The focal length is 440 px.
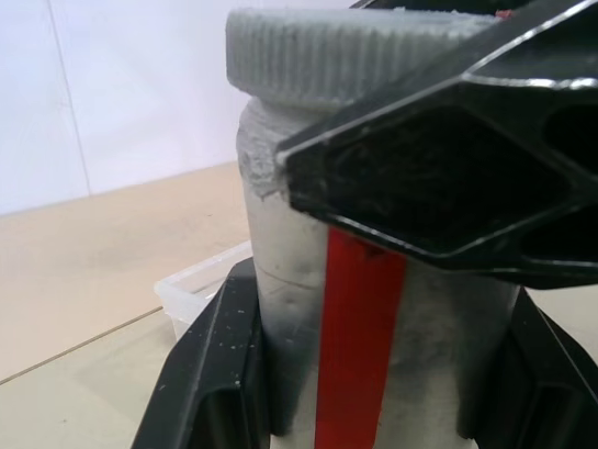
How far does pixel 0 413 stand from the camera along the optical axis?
21.3 centimetres

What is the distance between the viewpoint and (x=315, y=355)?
0.06 m

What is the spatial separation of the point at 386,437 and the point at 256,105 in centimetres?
5.5

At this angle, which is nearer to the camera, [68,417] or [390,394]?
[390,394]

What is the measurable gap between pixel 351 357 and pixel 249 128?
3.6 centimetres

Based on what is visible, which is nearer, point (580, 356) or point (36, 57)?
point (580, 356)

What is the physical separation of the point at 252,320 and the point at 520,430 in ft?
0.14

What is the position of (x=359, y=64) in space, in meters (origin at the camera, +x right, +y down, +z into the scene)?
(0.007, -0.020, 0.054)

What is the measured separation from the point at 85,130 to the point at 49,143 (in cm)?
5.0

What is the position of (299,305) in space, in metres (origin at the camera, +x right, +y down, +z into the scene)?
(0.000, 0.012, 0.061)

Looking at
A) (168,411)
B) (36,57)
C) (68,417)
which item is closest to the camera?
(168,411)

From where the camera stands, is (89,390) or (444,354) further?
(89,390)

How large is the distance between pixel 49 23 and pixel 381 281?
654 mm

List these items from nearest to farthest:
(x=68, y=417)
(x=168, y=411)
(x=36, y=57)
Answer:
(x=168, y=411), (x=68, y=417), (x=36, y=57)

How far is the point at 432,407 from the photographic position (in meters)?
0.07

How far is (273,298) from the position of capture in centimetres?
6.4

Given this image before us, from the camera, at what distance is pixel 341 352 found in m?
0.06

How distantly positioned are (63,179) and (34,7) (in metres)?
0.21

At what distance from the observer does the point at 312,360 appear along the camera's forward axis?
0.06 metres

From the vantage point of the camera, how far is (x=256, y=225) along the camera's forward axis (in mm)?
62

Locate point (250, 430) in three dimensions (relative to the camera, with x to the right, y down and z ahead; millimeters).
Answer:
(-7, 29, 61)

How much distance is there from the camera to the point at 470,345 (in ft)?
0.20

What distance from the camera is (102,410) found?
213 millimetres
